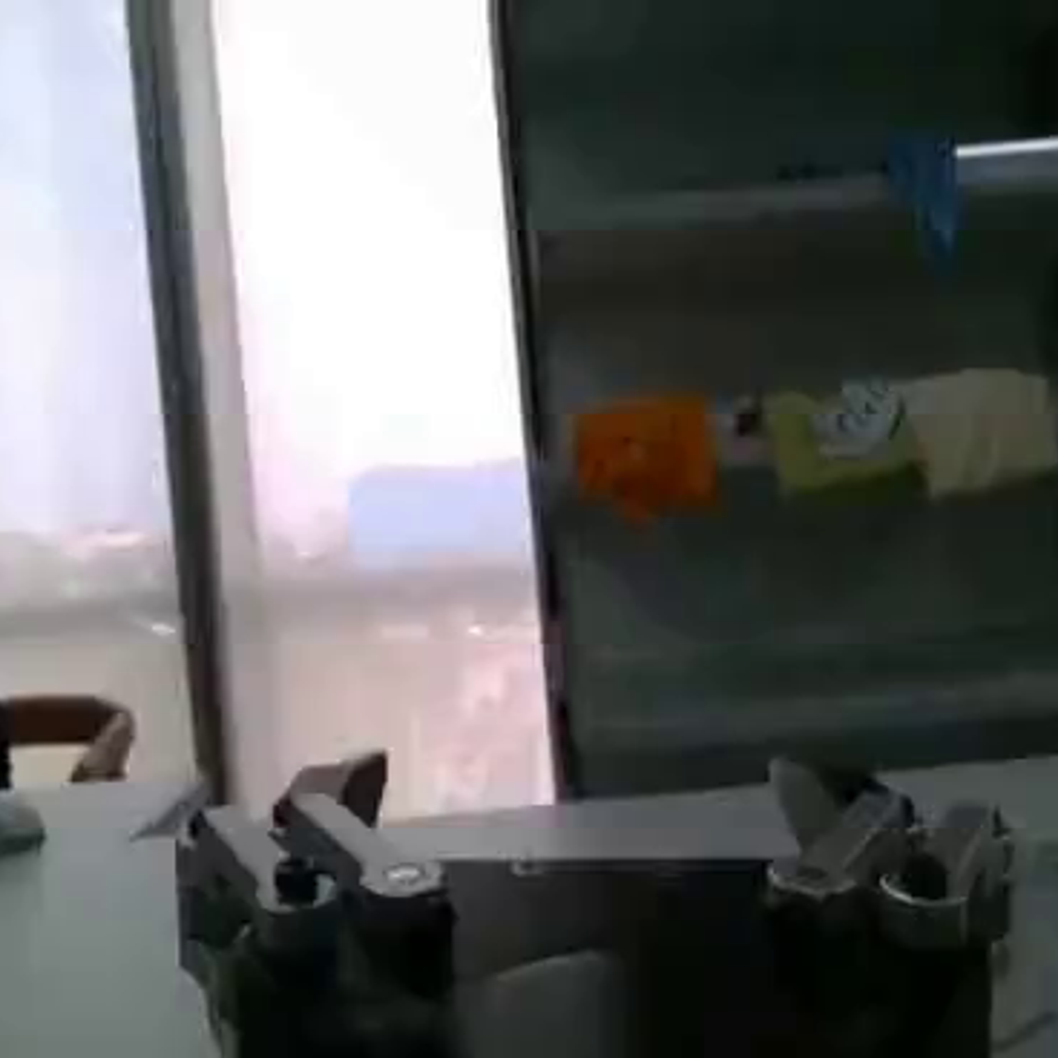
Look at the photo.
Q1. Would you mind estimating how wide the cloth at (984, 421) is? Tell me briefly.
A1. My estimate is 0.19 m.

